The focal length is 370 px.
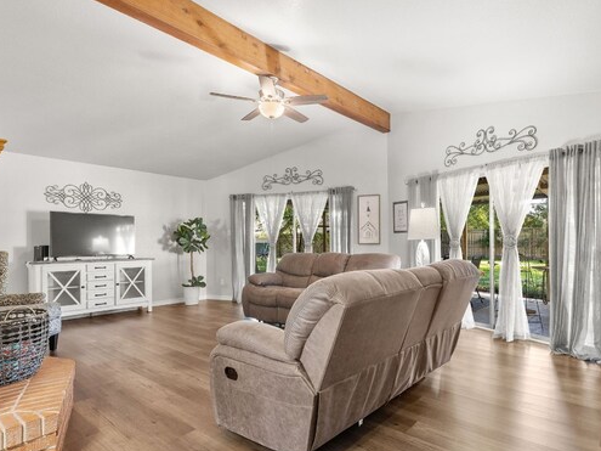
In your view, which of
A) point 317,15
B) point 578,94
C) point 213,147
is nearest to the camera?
point 317,15

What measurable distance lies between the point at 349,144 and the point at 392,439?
4779 mm

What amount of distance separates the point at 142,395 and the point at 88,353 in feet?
5.12

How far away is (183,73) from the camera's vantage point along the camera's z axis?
408 cm

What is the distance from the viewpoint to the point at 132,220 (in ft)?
21.1

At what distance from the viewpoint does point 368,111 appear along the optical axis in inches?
196

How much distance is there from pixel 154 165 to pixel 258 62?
12.6 feet

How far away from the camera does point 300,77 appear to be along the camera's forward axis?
12.8ft

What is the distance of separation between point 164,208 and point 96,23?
4.29 metres

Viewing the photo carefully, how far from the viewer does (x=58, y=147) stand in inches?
219

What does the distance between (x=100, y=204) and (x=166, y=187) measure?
1.21 meters

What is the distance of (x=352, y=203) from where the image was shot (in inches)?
234

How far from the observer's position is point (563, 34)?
267 cm

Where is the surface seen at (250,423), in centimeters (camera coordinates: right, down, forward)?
(-26, 106, 198)

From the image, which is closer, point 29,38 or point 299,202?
point 29,38

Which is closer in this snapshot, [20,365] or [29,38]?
[20,365]

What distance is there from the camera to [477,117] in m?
4.48

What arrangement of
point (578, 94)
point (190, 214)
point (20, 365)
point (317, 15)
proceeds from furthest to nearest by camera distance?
point (190, 214)
point (578, 94)
point (317, 15)
point (20, 365)

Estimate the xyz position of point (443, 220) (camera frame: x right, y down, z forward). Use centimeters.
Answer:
(198, -6, 496)

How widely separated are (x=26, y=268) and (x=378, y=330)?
565 cm

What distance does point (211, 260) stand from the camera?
7.78 meters

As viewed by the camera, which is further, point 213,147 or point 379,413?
point 213,147

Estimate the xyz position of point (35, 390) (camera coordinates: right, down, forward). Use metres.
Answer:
(-1.47, 0.93, 2.20)
